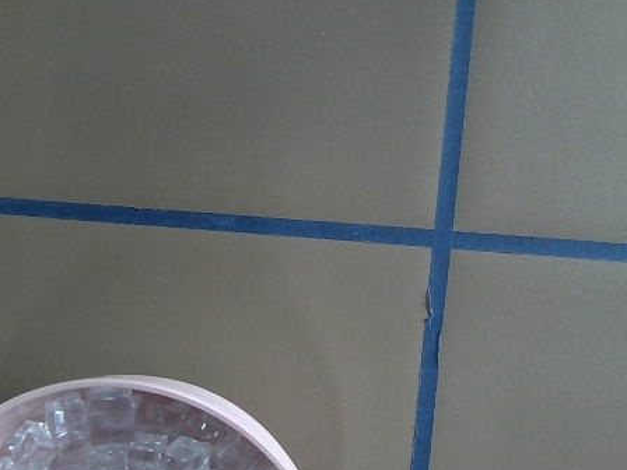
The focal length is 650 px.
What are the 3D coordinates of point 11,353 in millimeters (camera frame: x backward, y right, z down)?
(-375, -179, 70)

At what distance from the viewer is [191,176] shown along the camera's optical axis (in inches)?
14.42

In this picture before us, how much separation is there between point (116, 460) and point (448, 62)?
0.893 feet

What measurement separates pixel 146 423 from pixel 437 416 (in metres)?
0.16

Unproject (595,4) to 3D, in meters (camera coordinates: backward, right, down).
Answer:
(-0.352, 0.149, -0.122)

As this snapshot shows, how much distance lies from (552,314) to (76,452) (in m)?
0.26

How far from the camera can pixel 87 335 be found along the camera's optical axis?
1.223ft

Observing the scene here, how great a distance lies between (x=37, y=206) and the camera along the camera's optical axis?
0.37 metres

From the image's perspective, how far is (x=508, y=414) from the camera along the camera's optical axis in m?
0.36

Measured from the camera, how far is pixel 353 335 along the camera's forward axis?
0.37m

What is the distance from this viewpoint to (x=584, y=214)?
0.36 m

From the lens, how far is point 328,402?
0.37m

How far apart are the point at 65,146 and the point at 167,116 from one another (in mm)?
62

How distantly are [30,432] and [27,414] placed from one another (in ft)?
0.05

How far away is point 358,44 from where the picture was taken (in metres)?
0.36

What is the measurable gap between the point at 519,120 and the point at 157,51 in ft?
0.67

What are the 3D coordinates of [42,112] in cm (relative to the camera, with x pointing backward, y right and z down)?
(-36.9, -15.5, -7.0)

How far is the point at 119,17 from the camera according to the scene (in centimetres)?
36.5
